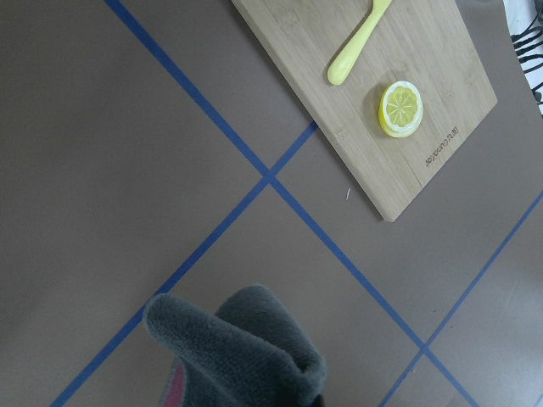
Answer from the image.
The spot at (108, 236) is it farther from camera than the cloth at (237, 348)? True or false?
Answer: true
Does the spot at (331, 72) appear closer to the camera than the spot at (489, 385) in this picture? True or false?
Answer: true
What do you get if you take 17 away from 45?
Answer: Taking 17 away from 45 leaves 28.
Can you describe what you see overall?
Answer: I'm looking down at a grey-brown surface crossed by blue lines. Near the top is a wooden board holding a yellow utensil and what looks like half a lemon, and a dark grey-green piece of fabric is at the bottom. Some dark cables or prongs show at the top right edge.
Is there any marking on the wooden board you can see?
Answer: Yes, there is a line of small dark lettering near one end of the board.
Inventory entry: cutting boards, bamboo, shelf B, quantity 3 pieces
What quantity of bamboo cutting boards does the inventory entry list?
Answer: 3 pieces
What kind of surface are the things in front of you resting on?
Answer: They are on a flat, dull grey-brown surface.
Need depth of the spot at (347, 44) from the camera. Report lengths in cm.
Answer: ~43 centimetres
The spot at (25, 283): less than 62 centimetres from camera? True or false?
Answer: true
